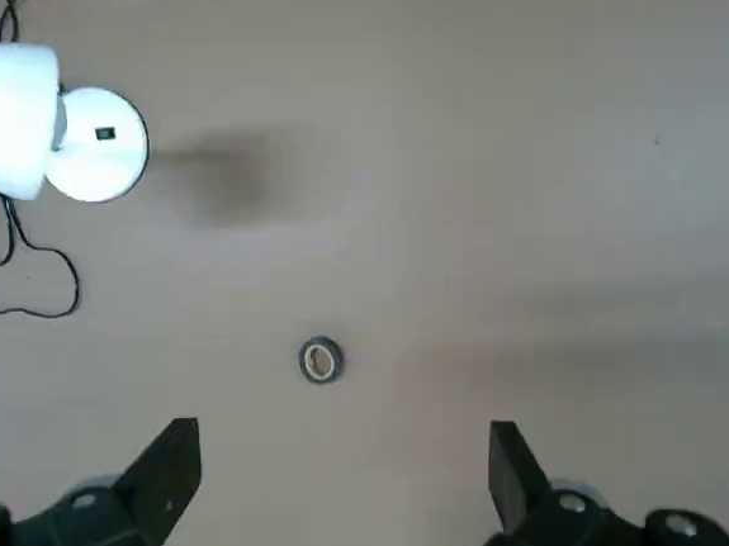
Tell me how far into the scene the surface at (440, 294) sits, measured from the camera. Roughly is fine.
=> 0.58 metres
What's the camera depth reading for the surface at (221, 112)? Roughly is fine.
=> 0.60 metres
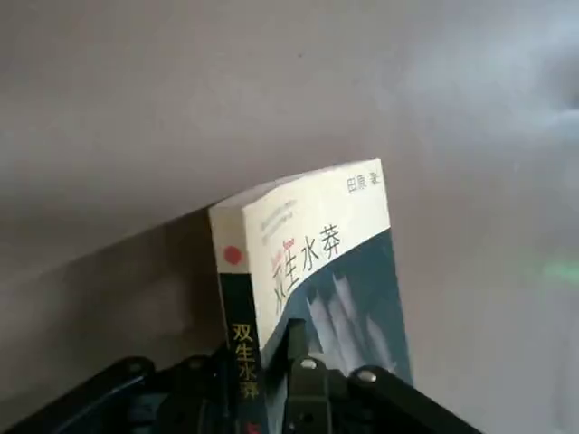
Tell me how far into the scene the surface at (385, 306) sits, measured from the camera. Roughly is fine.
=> 0.22 metres
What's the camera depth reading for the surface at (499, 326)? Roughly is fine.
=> 0.41 metres
